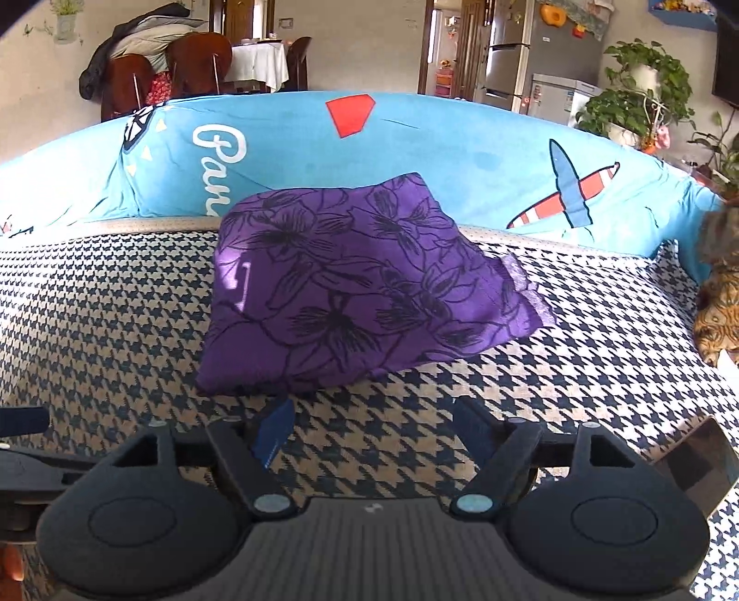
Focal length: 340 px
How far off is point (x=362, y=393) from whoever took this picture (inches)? 9.8 in.
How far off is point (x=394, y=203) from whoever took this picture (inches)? 13.9 in.
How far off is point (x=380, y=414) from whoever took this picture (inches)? 9.3 in.
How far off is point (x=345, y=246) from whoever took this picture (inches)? 11.8 in.
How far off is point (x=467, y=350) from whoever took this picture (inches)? 9.4 in.
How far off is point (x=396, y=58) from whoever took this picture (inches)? 122.3 in.
